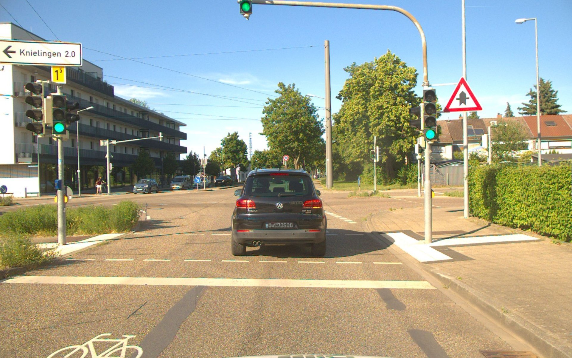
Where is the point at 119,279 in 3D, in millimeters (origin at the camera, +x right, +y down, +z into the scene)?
(-2516, 1444, 7058)

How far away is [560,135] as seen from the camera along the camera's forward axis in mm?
60502

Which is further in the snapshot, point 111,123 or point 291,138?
point 111,123

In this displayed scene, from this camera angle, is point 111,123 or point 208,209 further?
point 111,123

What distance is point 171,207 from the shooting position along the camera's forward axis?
23068mm

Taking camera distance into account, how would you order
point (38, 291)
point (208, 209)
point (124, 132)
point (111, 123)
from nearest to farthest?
point (38, 291), point (208, 209), point (111, 123), point (124, 132)

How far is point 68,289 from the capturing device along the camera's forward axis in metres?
6.40

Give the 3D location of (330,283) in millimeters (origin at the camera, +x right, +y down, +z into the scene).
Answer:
(583, 1491, 7028)

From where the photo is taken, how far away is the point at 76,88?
59.4 metres

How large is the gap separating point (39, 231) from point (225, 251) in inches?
248

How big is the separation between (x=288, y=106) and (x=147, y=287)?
174ft

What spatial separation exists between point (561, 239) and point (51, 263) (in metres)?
9.71

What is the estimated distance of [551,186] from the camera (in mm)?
10119

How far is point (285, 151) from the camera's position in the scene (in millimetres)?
60346

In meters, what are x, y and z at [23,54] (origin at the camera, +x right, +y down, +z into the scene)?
(-5.85, -2.53, 10.53)

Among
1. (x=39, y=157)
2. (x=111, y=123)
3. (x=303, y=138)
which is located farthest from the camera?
(x=111, y=123)

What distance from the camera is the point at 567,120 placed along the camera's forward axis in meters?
63.4

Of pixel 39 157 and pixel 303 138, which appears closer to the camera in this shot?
pixel 39 157

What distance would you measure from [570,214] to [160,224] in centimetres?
1121

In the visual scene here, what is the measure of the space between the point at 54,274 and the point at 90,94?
204 feet

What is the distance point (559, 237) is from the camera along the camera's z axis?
1008cm

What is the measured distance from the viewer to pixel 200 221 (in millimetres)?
16287

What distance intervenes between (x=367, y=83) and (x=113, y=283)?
1483 inches
